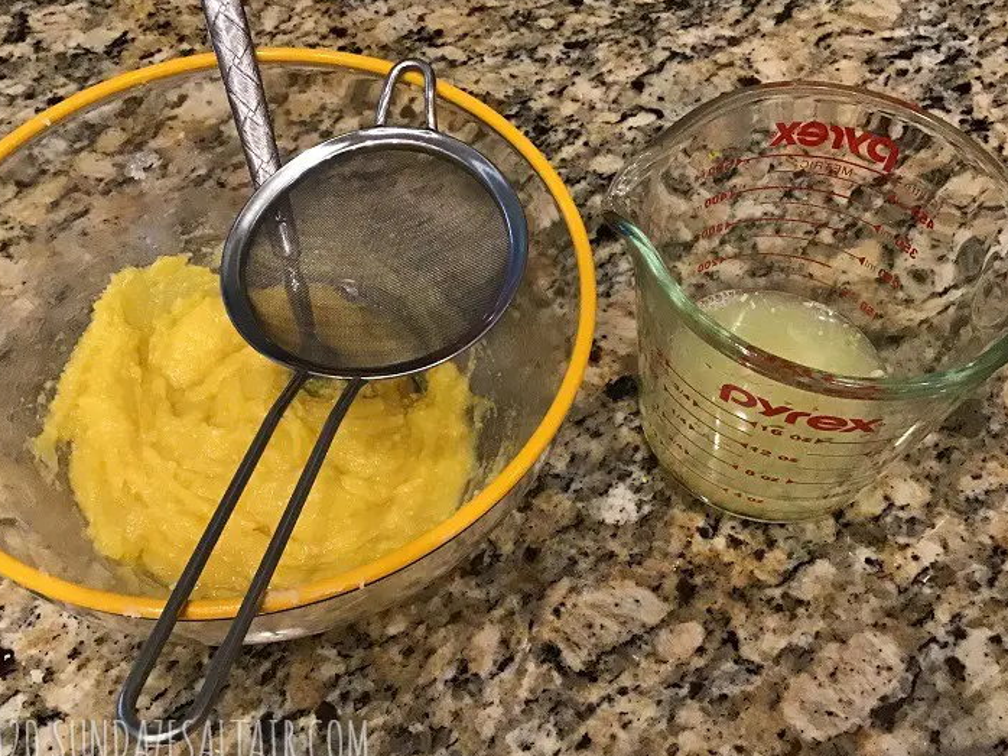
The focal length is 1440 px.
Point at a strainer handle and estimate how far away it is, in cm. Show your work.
Pixel: (256, 580)
Edge pixels: (143, 742), (351, 380)
Size in the image = √((351 − 143)² + (742 − 380)²) = 418 px
True size ≈ 10.9 cm
Distance from the camera = focal length × true size / size in the image = 1440 × 10.9 / 418 = 37.6 cm
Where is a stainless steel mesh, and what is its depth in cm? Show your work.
Pixel: (381, 262)
Edge pixels: (252, 308), (503, 218)
Size in the image = √((503 − 252)² + (308 − 218)²) = 267 px
True size ≈ 8.8 cm
Distance from the camera = focal length × true size / size in the image = 1440 × 8.8 / 267 = 47.5 cm
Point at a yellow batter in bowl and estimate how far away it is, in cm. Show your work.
Pixel: (204, 419)
Edge pixels: (57, 389), (459, 502)
Size in the image = √((459 − 57)² + (502 − 389)²) = 418 px
True size ≈ 13.8 cm
Distance from the camera = focal length × true size / size in the image = 1440 × 13.8 / 418 = 47.5 cm
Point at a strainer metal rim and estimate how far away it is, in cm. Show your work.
Pixel: (324, 158)
Edge pixels: (220, 285), (517, 198)
Size in the image = √((517 − 220)² + (285 − 198)²) = 309 px
True size ≈ 10.1 cm
Distance from the camera = focal length × true size / size in the image = 1440 × 10.1 / 309 = 47.1 cm
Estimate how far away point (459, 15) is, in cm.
60.8
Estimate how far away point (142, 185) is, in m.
0.521
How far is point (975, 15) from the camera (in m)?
0.601
